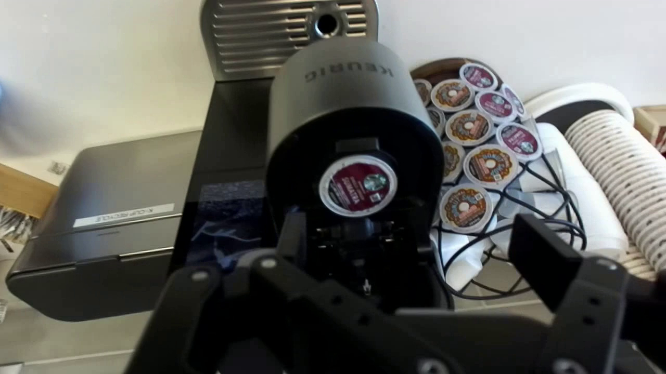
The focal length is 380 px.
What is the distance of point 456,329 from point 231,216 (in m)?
0.252

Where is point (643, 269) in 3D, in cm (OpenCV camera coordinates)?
(37.5, 9.9, 46.6)

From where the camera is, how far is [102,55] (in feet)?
1.545

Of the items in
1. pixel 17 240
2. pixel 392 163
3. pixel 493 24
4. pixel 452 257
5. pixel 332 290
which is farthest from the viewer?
pixel 17 240

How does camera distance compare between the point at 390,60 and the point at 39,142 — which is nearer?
the point at 390,60

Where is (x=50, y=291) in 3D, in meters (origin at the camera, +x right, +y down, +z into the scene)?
(-0.325, 0.117, 0.436)

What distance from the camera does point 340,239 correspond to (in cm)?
28.3

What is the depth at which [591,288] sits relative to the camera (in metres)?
0.097

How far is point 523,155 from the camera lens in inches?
15.26

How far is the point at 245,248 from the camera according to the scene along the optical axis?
0.956 feet

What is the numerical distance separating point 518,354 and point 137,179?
511 millimetres

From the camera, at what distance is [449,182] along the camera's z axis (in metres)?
0.395

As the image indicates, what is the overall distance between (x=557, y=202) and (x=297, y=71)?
33.1cm

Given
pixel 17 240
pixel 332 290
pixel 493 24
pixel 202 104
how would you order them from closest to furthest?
pixel 332 290, pixel 493 24, pixel 202 104, pixel 17 240

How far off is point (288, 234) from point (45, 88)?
52.6cm

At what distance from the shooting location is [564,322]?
0.274 ft

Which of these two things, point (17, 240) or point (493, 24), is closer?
point (493, 24)

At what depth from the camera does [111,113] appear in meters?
0.529

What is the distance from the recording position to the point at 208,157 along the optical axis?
0.368 m

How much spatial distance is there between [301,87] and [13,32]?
420 mm

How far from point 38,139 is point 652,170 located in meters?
0.835

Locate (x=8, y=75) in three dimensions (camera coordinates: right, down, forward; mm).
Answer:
(-407, -142, 476)

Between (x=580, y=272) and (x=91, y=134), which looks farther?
(x=91, y=134)
